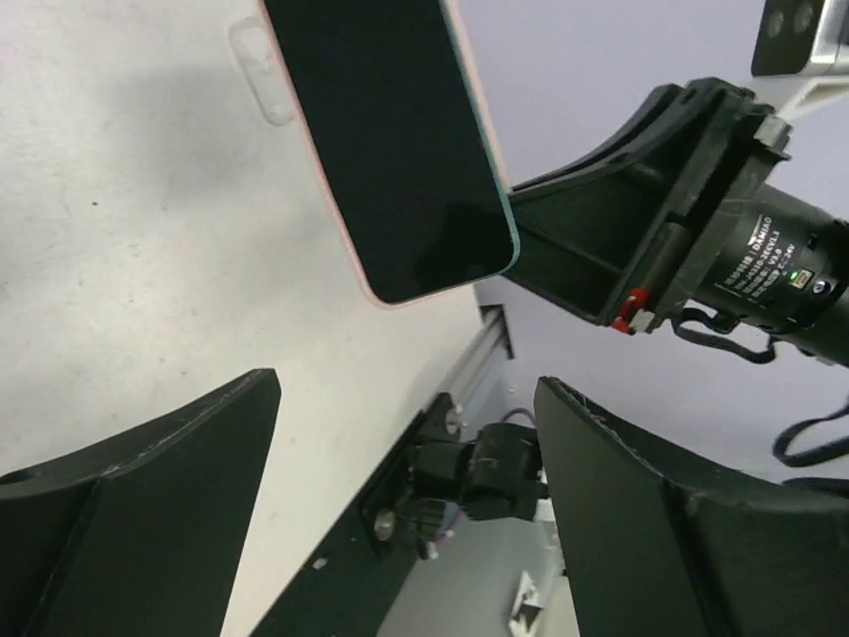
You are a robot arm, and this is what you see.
- Is the phone at (390, 105) left or right of the gripper, and by how much? Use a full sentence.
- Relative to the jaws, the side-to-side position of the phone at (390, 105) is 0.009 m left.
- how much further forward from the jaw tips to the phone at (390, 105)
Use a full sentence.
- In the pointing direction, the distance still to close between the jaws and the phone at (390, 105) is 0.117 m.
